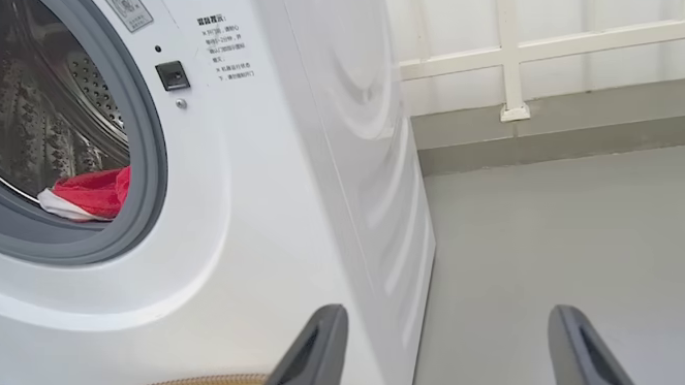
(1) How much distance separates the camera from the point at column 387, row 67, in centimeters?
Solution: The depth is 69.6 centimeters.
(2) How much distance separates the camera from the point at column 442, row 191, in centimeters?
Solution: The depth is 108.6 centimeters.
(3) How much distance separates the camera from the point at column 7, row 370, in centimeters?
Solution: The depth is 66.7 centimeters.
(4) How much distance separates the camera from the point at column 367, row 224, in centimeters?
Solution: The depth is 54.6 centimeters.
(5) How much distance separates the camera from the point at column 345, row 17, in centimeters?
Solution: The depth is 54.9 centimeters.
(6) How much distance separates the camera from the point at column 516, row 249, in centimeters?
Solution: The depth is 83.8 centimeters.
